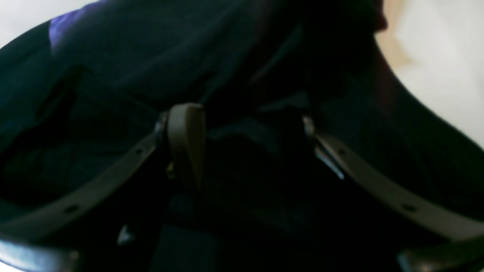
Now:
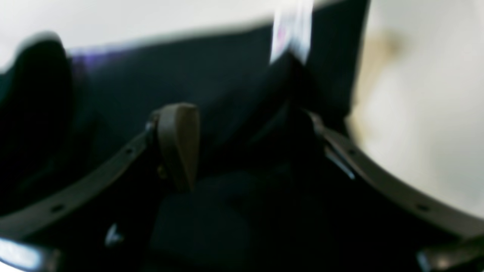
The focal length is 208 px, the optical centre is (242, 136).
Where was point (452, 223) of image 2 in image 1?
on the gripper
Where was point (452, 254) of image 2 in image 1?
on the gripper
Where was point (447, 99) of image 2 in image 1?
out of view
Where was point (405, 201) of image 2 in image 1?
on the gripper
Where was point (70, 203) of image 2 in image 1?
on the gripper
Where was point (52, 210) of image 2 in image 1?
on the gripper
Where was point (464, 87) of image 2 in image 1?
out of view
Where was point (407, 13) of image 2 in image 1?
out of view
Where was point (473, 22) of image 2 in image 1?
out of view
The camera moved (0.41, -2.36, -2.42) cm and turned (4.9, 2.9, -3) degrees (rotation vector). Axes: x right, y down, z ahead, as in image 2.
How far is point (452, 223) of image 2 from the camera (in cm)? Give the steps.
In image 1: it moves with the camera, so can't triangulate
Depth by eye ≈ 4.7 cm
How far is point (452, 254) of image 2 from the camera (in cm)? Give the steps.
In image 1: it moves with the camera, so can't triangulate
Depth by eye ≈ 4.3 cm
